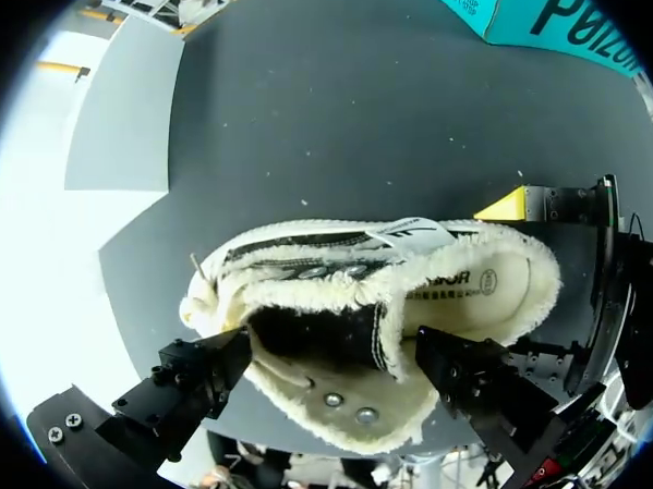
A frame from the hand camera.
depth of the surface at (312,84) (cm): 16.4
